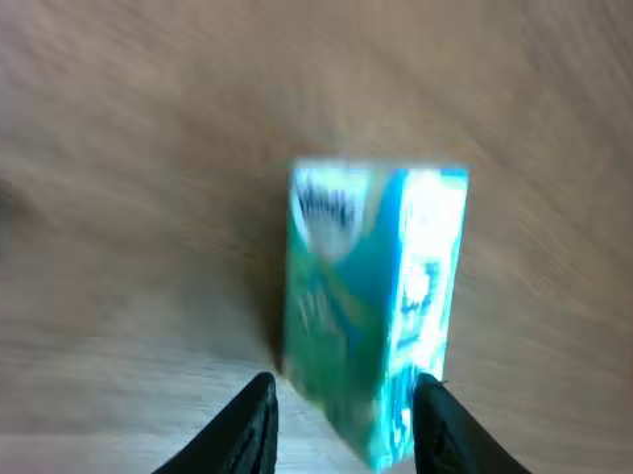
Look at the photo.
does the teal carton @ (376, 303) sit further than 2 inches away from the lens yep
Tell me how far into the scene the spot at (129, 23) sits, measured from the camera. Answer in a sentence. That's 4.2 inches.
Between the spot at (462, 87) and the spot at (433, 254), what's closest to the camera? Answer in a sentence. The spot at (433, 254) is closest.
